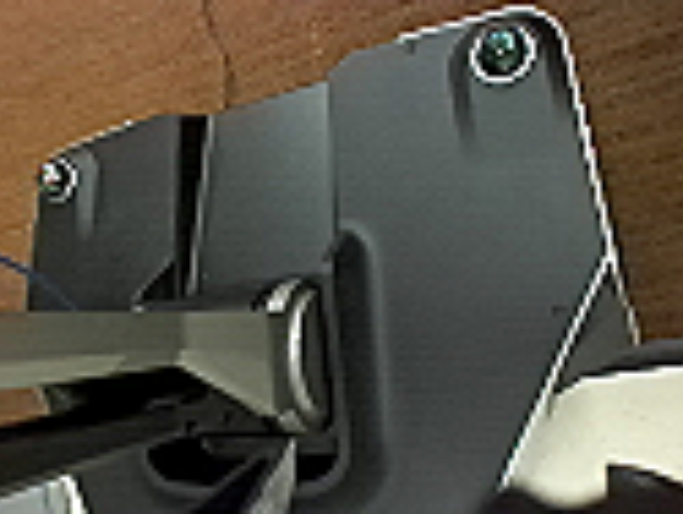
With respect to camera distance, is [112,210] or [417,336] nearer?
[417,336]

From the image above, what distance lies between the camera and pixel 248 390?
333 millimetres

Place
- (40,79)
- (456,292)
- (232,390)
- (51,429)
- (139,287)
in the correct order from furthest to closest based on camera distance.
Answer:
(40,79), (139,287), (456,292), (232,390), (51,429)

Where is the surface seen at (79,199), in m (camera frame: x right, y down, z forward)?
(-0.315, -0.069, 0.616)

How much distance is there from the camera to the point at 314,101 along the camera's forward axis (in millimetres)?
556

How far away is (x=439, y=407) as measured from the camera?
15.18 inches

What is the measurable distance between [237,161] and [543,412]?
41.7 cm

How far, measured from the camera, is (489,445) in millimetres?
372

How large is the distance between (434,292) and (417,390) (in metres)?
0.081

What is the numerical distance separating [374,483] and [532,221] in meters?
0.248

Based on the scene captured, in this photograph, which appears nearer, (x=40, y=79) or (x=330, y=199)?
(x=330, y=199)

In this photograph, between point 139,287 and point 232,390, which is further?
point 139,287

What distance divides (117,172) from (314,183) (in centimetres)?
25.2

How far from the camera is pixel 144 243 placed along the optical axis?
56.3 centimetres

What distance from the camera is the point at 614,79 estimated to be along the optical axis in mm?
600

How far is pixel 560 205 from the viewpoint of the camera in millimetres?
390

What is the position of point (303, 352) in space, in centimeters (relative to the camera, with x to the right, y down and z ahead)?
(-2.8, 7.1, 37.0)

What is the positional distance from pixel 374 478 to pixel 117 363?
23.0 centimetres

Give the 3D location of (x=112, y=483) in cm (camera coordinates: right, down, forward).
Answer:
(-22.9, 22.8, 50.9)

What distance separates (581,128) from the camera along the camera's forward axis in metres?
0.393

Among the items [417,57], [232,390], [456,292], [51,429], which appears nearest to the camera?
[51,429]

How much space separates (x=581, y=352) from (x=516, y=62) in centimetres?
24.9

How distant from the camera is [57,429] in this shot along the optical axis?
0.242 m
